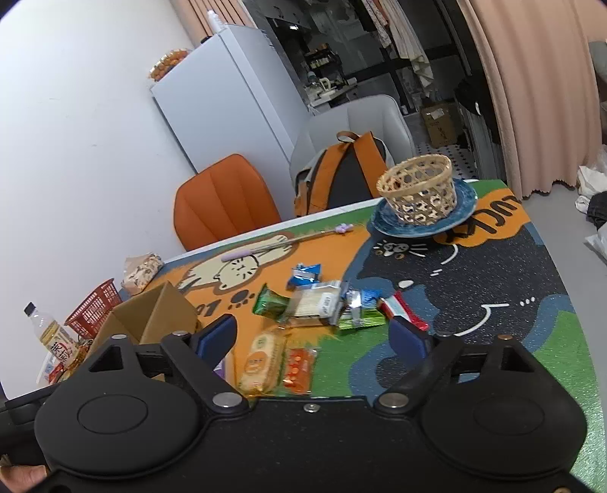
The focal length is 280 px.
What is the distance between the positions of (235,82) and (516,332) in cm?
124.3

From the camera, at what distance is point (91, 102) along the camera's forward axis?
82.4cm

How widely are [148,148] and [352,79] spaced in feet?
8.121

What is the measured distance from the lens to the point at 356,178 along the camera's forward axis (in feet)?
2.535

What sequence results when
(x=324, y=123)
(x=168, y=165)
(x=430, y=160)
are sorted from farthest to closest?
(x=168, y=165)
(x=324, y=123)
(x=430, y=160)

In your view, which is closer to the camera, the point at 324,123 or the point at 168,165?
the point at 324,123

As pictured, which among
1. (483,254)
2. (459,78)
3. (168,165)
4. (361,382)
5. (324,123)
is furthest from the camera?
(459,78)

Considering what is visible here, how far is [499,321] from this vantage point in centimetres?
22.2

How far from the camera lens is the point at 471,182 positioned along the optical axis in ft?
1.423

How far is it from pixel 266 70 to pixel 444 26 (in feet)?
7.995

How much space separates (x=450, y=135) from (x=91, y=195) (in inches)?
113.80

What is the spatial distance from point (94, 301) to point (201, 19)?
1647 mm

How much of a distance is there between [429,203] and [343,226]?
17.4cm

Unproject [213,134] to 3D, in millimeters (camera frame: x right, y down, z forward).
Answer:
(-453, -538, 1184)

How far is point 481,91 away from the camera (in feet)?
3.928

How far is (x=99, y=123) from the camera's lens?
0.870m

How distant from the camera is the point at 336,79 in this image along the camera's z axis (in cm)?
266.8

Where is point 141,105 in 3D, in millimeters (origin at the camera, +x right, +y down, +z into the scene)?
(-830, -706, 1071)

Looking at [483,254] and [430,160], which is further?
[430,160]

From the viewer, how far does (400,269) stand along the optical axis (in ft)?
1.154

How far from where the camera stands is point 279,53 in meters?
1.409

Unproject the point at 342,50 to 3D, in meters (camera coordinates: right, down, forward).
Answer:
(0.349, -2.259, 2.615)
